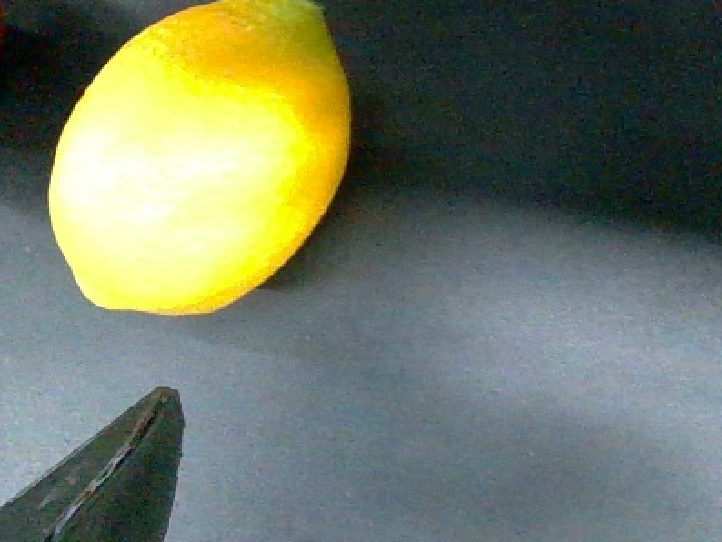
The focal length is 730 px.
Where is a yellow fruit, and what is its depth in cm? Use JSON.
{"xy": [200, 162], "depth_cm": 14.9}
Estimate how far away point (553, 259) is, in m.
0.190
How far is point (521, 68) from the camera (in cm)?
19.8
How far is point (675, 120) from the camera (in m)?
0.189
